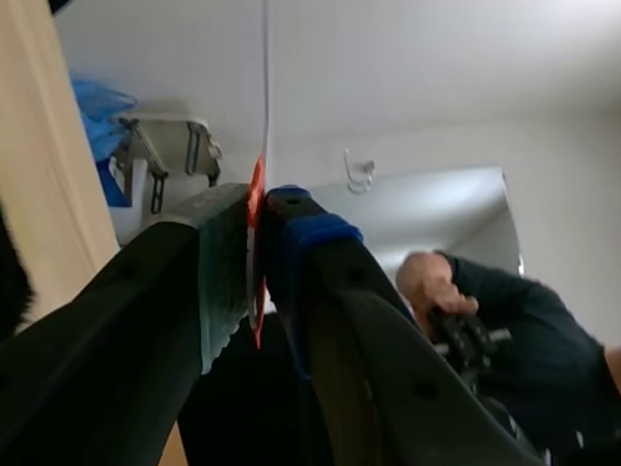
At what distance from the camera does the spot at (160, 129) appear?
It's roughly 209.6 centimeters from the lens.
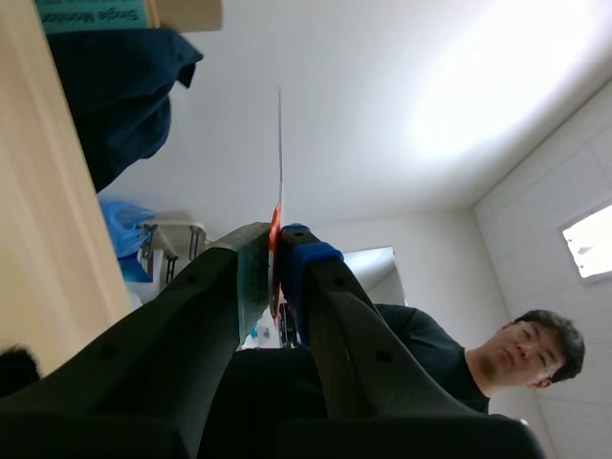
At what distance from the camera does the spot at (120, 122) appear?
It's roughly 57.2 centimeters from the lens.
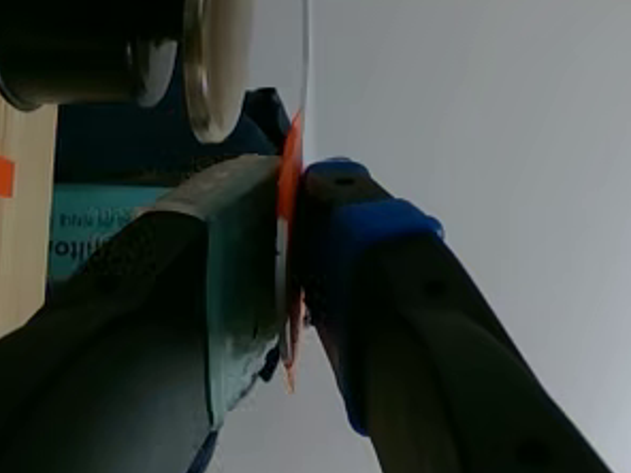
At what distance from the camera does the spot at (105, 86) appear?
It's roughly 14.6 centimeters from the lens.
